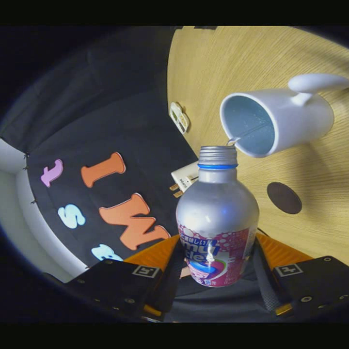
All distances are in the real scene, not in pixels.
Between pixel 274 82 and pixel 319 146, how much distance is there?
0.115 meters

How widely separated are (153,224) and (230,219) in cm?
78.2

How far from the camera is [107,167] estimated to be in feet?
2.646

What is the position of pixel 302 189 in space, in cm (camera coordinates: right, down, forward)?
(20.6, 2.6, 19.6)

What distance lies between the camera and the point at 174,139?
2.676 feet

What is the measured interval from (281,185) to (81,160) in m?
0.940

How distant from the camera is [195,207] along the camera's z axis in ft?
0.314

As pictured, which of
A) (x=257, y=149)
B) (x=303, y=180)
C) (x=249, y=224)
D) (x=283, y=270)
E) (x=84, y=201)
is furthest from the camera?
(x=84, y=201)

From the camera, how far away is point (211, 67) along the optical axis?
0.247 metres

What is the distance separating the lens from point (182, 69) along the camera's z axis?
0.362m

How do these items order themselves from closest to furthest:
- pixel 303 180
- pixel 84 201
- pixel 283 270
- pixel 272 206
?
pixel 283 270 → pixel 303 180 → pixel 272 206 → pixel 84 201

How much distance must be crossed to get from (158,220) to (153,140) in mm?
474

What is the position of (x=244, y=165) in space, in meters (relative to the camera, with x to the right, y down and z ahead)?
(0.163, -0.026, 0.347)

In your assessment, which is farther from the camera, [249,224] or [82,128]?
[82,128]

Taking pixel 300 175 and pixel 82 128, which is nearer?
pixel 300 175

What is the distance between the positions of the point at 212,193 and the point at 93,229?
0.933 metres

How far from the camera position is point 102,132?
810 millimetres

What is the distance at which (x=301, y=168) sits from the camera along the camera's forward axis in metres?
0.182

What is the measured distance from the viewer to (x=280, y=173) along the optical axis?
0.777 feet

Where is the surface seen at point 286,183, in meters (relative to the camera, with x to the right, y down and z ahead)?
(0.198, 0.017, 0.232)

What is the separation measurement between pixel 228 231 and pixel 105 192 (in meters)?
0.828

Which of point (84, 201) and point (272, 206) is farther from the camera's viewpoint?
point (84, 201)

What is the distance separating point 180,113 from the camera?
20.94 inches
